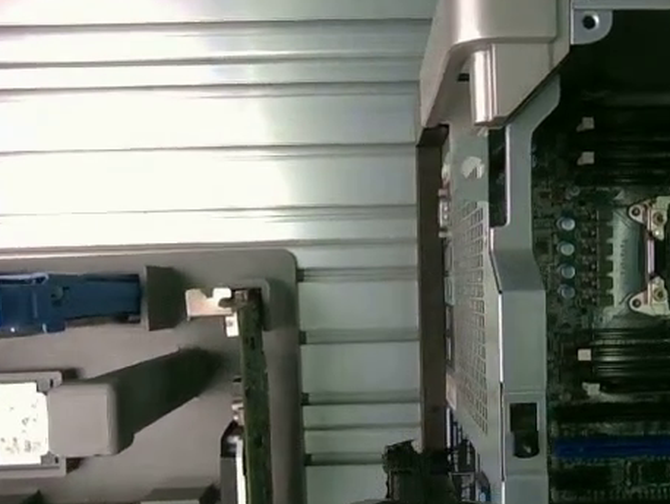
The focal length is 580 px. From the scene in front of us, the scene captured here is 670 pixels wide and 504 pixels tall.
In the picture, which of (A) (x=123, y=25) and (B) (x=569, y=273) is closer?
(B) (x=569, y=273)

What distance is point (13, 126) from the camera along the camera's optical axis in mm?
394

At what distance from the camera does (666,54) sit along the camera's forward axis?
26.1 centimetres

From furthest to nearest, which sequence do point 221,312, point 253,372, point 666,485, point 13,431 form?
point 13,431 > point 666,485 > point 253,372 > point 221,312

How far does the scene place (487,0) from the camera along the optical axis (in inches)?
8.07

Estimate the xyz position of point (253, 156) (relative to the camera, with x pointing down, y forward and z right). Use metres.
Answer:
(-0.061, 0.381, -0.051)

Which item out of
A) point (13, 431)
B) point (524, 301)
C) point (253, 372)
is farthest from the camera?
point (13, 431)

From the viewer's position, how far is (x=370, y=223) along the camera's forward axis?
0.371 meters

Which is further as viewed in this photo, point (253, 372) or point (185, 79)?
point (185, 79)

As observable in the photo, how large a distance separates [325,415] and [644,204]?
24.0 centimetres

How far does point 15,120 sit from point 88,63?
0.060 meters

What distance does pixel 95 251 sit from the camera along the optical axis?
0.387 m

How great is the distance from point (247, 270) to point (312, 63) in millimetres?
138

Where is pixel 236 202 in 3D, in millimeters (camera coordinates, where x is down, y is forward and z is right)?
(-31, 379, -62)

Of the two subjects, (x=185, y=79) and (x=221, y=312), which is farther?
(x=185, y=79)

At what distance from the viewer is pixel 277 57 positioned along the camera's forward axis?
15.02 inches

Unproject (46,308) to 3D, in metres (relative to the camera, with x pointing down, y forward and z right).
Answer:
(0.023, 0.239, -0.115)

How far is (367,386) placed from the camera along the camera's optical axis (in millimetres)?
367

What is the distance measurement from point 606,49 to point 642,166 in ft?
0.385

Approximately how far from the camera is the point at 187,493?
0.356 m

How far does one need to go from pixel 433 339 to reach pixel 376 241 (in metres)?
0.073

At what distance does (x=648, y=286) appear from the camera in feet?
1.099

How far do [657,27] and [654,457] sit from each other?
9.96 inches
